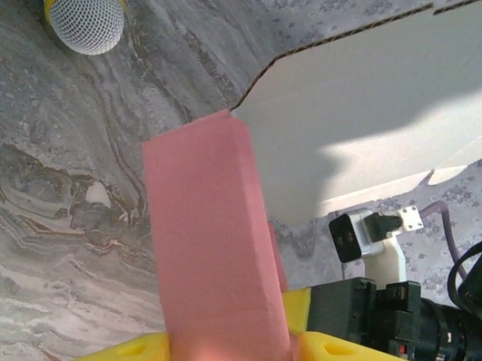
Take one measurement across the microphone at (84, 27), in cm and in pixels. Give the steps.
Real span ≈ 4.5 cm
Edges: (53, 27), (122, 27)
Apparent span = 122 − 53 = 69 px
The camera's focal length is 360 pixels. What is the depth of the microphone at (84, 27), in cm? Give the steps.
Depth = focal length × real span / apparent span = 360 × 4.5 / 69 = 23.5 cm
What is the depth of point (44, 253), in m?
0.219
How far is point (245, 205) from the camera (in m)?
0.092
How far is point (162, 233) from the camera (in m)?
0.097
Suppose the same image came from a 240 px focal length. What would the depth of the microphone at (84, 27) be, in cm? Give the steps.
Depth = focal length × real span / apparent span = 240 × 4.5 / 69 = 15.7 cm
